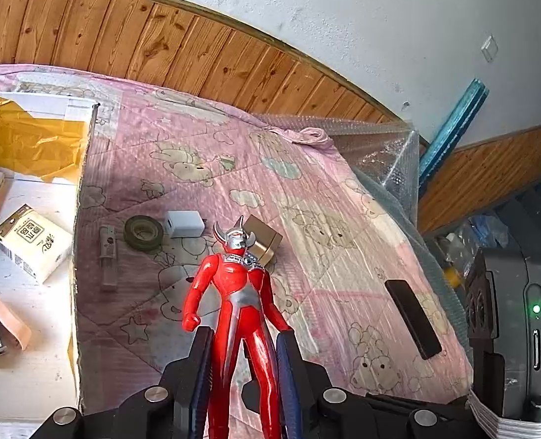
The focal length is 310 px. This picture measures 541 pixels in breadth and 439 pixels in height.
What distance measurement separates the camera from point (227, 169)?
0.544 metres

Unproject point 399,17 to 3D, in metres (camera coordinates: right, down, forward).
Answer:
(0.369, -0.578, 0.662)

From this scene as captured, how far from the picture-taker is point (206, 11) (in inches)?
21.20

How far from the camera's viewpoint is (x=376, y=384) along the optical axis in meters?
0.359

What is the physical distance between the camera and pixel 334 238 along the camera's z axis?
0.571 metres

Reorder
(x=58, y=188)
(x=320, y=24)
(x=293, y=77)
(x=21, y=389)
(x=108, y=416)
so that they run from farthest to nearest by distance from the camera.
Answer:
(x=293, y=77)
(x=320, y=24)
(x=58, y=188)
(x=21, y=389)
(x=108, y=416)

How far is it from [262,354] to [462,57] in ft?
3.822

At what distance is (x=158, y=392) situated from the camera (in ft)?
0.237

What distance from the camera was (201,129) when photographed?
2.014ft

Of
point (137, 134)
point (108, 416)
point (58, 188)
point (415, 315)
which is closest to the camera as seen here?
point (108, 416)

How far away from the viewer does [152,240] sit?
0.331 meters

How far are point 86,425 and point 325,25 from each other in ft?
2.716

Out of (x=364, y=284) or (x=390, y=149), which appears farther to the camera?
(x=390, y=149)

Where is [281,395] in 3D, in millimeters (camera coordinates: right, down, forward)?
(5, 56, 87)

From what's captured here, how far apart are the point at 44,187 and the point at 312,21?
67.3 centimetres

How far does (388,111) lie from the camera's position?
2.984ft

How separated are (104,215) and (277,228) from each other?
0.268m

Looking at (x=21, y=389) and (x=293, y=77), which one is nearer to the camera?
(x=21, y=389)

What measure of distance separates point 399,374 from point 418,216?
4.107 ft

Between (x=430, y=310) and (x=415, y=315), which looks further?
(x=430, y=310)

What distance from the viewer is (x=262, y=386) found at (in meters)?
0.104

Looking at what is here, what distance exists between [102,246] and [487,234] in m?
2.042

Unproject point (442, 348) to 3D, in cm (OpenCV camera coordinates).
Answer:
(36.1, 25.1, 51.5)
